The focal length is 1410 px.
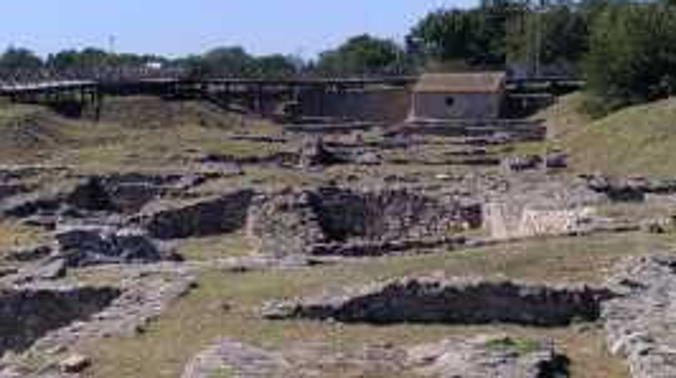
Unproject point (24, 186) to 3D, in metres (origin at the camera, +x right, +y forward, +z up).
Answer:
(-7.46, 32.98, 0.06)

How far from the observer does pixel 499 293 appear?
14.6 m

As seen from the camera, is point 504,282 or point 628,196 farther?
point 628,196

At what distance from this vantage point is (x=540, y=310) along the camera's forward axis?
14.5 m

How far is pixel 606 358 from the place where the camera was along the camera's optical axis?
491 inches

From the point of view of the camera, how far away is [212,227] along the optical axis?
97.1 feet

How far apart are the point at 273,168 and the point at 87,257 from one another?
794 inches

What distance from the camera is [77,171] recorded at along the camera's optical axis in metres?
36.4

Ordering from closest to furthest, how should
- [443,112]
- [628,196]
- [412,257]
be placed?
[412,257], [628,196], [443,112]

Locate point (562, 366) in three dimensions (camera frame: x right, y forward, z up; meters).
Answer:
(1.87, 12.06, -1.49)

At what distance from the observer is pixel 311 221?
86.2ft

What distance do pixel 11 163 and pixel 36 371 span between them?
30.0 meters

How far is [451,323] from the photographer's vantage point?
47.2 ft

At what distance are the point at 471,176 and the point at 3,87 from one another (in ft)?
127

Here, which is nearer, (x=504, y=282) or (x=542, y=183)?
(x=504, y=282)

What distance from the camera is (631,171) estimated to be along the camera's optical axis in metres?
39.6

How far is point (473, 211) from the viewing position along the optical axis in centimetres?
3088

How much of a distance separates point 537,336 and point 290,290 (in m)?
3.19

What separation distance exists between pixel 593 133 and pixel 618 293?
35717 mm

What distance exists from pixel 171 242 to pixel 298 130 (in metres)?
38.8

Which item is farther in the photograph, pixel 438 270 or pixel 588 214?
pixel 588 214

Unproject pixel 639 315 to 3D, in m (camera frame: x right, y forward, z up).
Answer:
(2.71, 13.14, -1.16)

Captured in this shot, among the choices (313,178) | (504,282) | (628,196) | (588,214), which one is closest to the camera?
(504,282)
